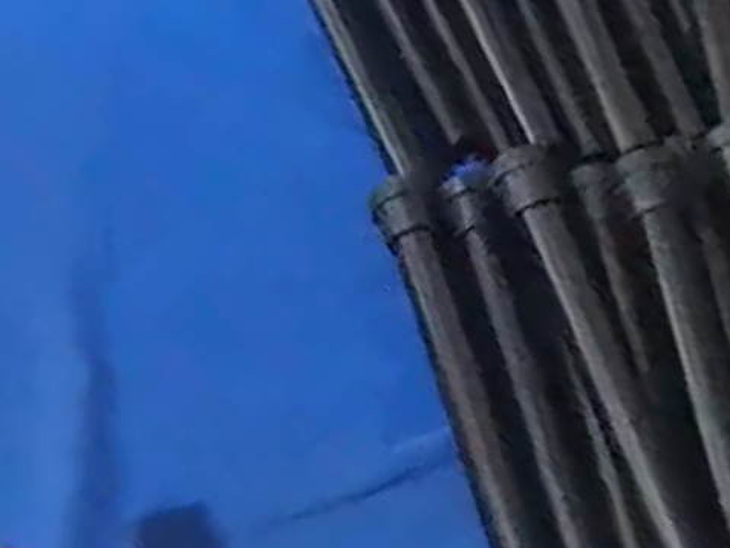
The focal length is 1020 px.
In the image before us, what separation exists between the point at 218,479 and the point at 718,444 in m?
0.231

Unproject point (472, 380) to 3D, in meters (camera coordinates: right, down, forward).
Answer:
(0.051, 0.054, 0.523)

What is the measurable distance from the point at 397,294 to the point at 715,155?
17.3 cm

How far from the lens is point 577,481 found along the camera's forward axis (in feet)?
1.621

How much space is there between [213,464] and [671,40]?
1.174 ft

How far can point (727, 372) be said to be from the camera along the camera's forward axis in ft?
1.690

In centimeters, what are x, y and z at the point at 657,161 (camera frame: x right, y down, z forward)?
(14.5, -5.6, 55.0)

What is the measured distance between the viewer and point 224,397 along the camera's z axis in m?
0.502

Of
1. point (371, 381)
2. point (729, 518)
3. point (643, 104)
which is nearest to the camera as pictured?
point (729, 518)

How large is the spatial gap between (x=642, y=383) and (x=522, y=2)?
250mm

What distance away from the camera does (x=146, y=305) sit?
1.728 feet

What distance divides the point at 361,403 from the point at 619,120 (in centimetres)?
21.6

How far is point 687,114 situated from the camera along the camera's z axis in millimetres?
594

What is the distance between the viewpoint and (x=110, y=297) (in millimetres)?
527

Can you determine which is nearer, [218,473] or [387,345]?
[218,473]

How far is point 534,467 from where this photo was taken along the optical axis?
496 millimetres

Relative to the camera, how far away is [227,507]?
0.468 meters

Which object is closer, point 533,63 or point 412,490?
point 412,490

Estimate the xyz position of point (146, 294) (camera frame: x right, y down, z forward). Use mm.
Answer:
(-117, 11, 532)

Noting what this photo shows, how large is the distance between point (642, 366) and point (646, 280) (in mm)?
43

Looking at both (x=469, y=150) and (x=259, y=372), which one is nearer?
(x=259, y=372)

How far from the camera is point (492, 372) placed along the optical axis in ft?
1.716

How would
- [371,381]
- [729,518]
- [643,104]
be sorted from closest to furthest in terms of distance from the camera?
1. [729,518]
2. [371,381]
3. [643,104]
